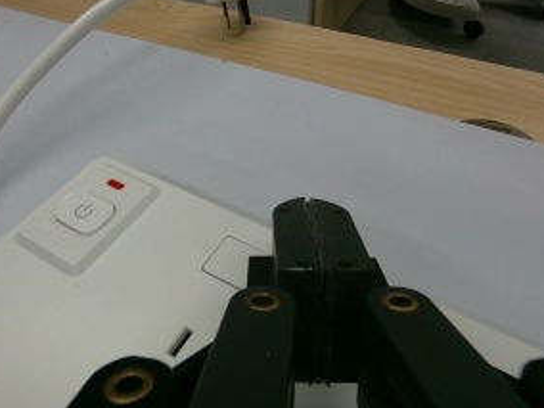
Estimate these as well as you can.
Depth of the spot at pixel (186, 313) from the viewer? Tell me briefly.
Maybe 107 mm.
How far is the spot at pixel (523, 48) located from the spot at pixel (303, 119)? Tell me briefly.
roughly 1515 mm
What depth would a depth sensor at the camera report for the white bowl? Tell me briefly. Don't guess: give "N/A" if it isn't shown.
N/A
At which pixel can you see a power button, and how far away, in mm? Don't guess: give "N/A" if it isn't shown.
(85, 213), 129 mm
